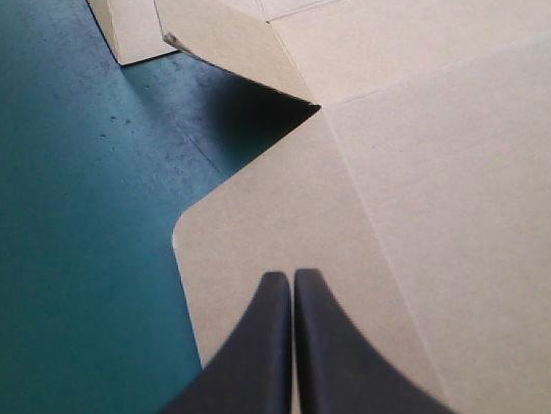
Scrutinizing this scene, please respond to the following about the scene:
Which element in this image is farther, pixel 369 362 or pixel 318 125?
pixel 318 125

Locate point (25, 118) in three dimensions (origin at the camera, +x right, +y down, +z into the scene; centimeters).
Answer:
(-15.3, -5.4, 31.1)

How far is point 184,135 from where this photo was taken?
29.4 cm

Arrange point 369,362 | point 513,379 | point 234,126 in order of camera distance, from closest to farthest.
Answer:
1. point 369,362
2. point 513,379
3. point 234,126

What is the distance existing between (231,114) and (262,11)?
0.085 meters

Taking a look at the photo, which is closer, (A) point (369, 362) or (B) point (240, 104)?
(A) point (369, 362)

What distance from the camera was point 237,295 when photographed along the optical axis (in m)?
0.248

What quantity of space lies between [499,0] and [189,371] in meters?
0.287

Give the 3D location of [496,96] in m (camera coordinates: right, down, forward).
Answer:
(0.126, -0.063, 0.284)

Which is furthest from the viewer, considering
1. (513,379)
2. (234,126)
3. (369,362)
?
(234,126)

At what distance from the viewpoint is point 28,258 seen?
27.0 centimetres

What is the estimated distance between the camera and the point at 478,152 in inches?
10.62

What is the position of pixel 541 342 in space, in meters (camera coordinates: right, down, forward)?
(0.117, 0.059, 0.226)

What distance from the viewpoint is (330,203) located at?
26.5 centimetres

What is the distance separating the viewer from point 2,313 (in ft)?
0.845

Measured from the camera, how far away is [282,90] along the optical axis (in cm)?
27.5

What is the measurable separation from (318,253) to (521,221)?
0.102m

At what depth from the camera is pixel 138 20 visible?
1.113 ft

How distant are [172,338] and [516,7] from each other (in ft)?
0.929

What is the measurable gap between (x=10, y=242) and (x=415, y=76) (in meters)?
0.244

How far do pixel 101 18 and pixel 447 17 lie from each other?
23.1 cm

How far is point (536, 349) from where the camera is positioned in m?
0.225

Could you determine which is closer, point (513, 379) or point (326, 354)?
point (326, 354)
